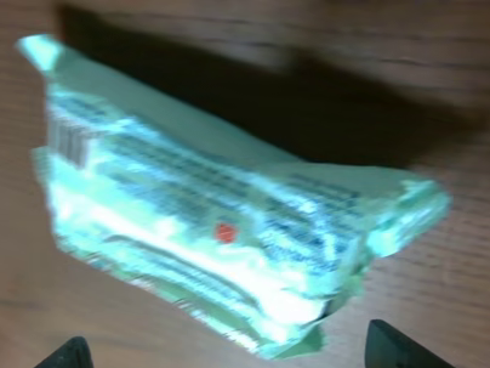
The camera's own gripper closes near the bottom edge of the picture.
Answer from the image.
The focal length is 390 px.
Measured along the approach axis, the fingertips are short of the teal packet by 1.6 cm.
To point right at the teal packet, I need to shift 0.7 cm to the right and 2.7 cm up.
